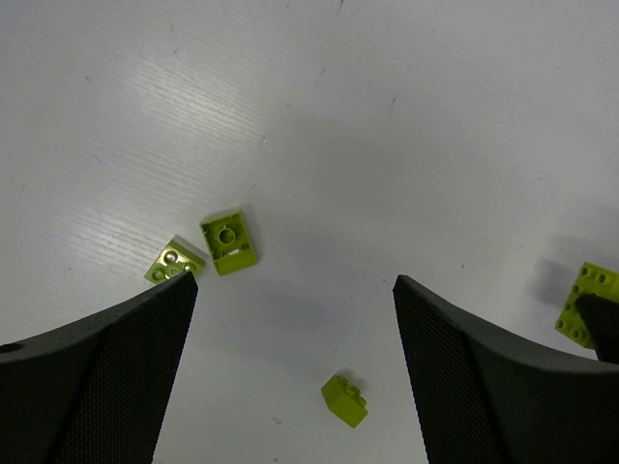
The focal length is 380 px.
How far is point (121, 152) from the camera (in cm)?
28.2
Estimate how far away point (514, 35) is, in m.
0.322
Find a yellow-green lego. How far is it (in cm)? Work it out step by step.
Location: (344, 401)
Edges: (326, 384), (364, 417)
Size in the image = sqrt((364 - 326)**2 + (417 - 384)**2) = 50 px
Physical size ~ 4.2 cm
Depth = focal length * physical size / size in the image = 380 * 4.2 / 50 = 31.9 cm
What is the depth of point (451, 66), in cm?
31.7
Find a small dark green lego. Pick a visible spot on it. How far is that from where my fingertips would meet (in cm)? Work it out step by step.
Where the fingertips would meet: at (293, 279), depth ~ 14.9 cm
Small dark green lego: at (226, 237), depth ~ 29.4 cm
Ahead = object depth - fingertip depth = 29.4 - 14.9 = 14.5 cm
Right of the fingertips ~ -5.7 cm
Down from the fingertips ~ -1.5 cm
Straight-line distance = sqrt(ahead**2 + right**2 + down**2) = sqrt(14.5**2 + (-5.7)**2 + (-1.5)**2) = 15.7 cm
